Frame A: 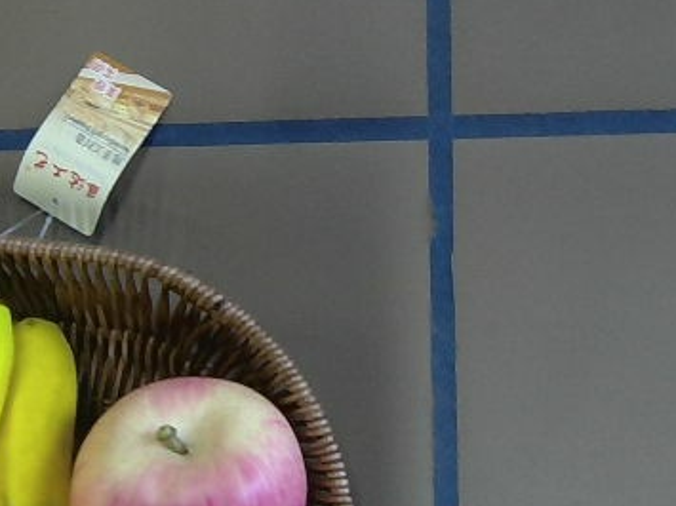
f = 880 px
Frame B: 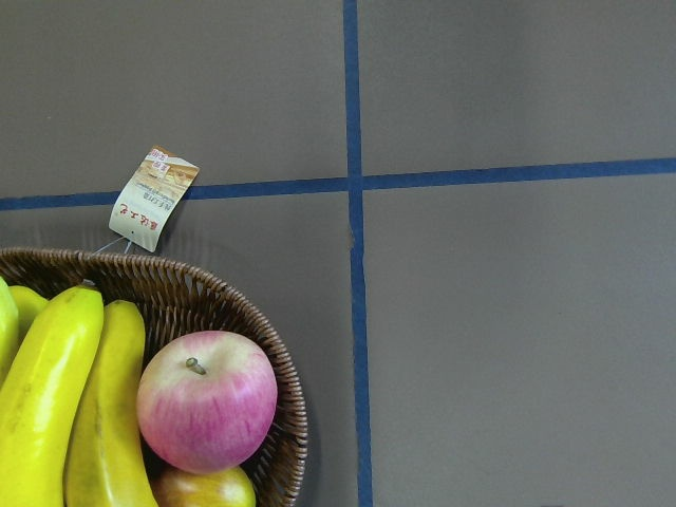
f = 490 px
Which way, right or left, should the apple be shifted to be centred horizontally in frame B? Right.
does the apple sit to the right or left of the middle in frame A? Left.
